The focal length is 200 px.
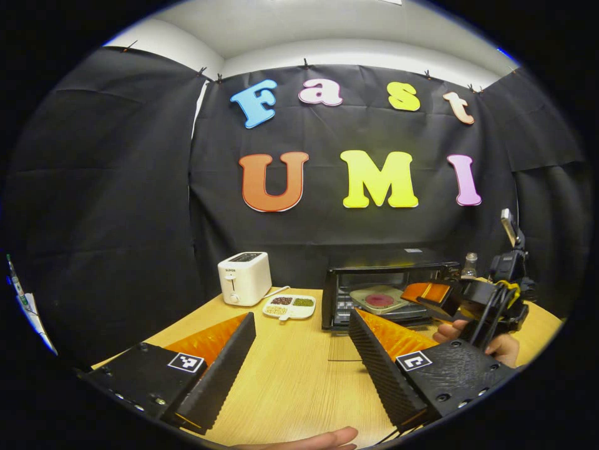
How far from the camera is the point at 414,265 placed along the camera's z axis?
399mm

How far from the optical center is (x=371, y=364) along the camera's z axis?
0.083 meters

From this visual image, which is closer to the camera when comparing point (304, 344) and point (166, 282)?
point (304, 344)

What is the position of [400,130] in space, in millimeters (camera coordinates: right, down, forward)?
(485, -521, 779)

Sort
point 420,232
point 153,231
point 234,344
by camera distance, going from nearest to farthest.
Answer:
1. point 234,344
2. point 153,231
3. point 420,232

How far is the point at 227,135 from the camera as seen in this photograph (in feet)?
2.794

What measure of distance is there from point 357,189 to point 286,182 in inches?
12.00

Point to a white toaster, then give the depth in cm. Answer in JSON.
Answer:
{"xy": [244, 278], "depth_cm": 54.8}

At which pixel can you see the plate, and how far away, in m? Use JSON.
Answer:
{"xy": [379, 298], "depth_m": 0.492}

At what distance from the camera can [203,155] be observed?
2.816ft

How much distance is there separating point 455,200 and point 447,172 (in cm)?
15.7

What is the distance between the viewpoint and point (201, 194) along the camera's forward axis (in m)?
0.862

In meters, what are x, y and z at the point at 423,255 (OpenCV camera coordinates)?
(0.355, 0.098, 0.488)

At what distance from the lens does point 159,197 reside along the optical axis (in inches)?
26.28

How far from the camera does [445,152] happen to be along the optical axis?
74.9cm

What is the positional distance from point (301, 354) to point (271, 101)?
1.152 meters

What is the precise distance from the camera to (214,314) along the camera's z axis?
496 mm

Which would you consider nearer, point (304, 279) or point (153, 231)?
point (153, 231)

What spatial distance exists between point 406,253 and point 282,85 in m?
1.075
